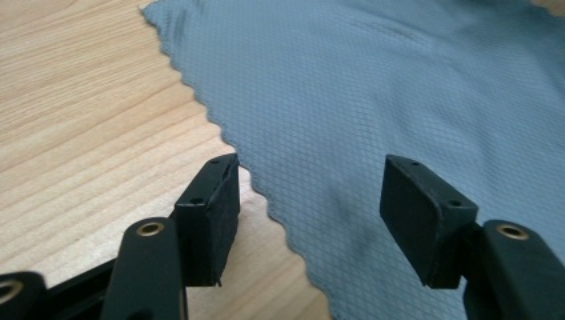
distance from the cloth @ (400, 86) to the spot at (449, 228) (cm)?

About 10.5 cm

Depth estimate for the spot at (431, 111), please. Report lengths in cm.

About 14.4 cm

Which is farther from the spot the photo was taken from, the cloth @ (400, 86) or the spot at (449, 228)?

The cloth @ (400, 86)

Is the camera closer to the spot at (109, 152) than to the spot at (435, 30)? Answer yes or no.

Yes

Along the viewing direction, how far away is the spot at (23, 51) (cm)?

About 14.5 cm

